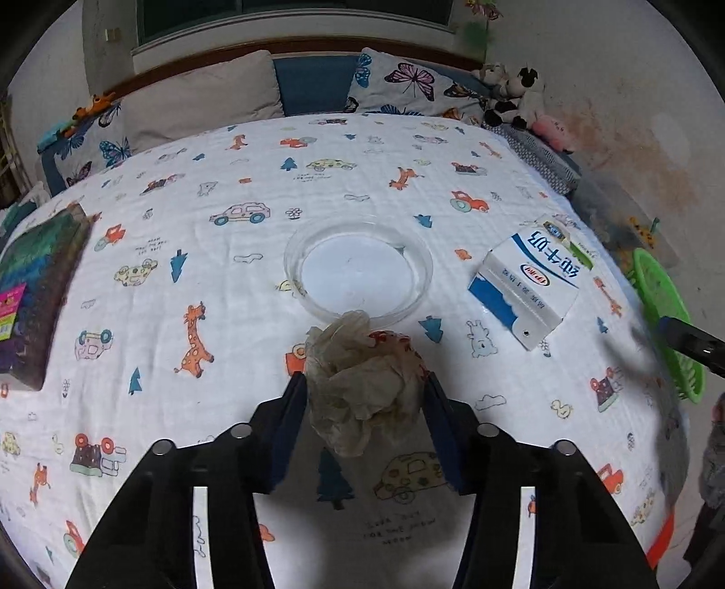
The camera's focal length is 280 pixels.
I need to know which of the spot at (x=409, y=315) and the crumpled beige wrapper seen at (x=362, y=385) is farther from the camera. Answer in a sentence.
It would be the spot at (x=409, y=315).
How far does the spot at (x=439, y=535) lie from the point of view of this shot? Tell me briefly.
104 mm or so.
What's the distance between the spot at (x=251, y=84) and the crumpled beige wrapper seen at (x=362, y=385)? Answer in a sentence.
That's roughly 1036 mm.
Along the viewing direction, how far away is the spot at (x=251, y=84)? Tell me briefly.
Maybe 661 mm.
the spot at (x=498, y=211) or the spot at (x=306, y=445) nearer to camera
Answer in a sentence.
The spot at (x=306, y=445) is closer to the camera.
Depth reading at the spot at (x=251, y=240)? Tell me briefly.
198 mm from the camera.
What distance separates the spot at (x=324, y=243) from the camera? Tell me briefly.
Approximately 201 mm.
